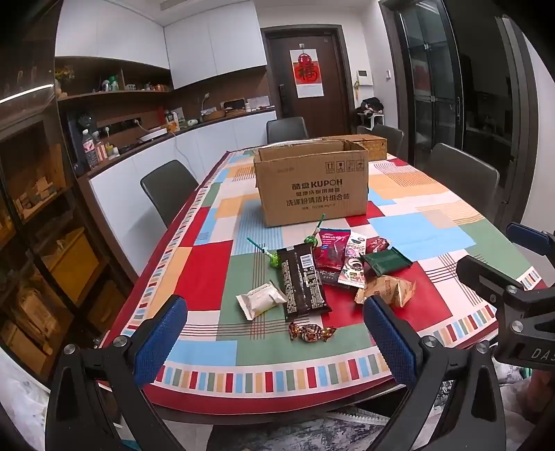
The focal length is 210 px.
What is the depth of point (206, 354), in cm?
24.4
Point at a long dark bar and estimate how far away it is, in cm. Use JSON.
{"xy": [304, 279], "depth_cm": 30.0}
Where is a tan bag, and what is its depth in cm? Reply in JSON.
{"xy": [389, 290], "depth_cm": 24.1}
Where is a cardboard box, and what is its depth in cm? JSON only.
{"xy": [312, 187], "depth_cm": 41.4}
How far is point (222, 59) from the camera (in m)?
1.56
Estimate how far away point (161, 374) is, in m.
0.21
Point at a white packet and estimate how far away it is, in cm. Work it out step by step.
Position in the image: (261, 299)
Endpoints: (242, 309), (278, 289)
Size in pixels = sqrt((278 - 242)**2 + (309 - 289)**2) = 41 px
Real size ~ 5.9 cm
Depth = focal length * real size / size in pixels = 210 * 5.9 / 41 = 30.2 cm
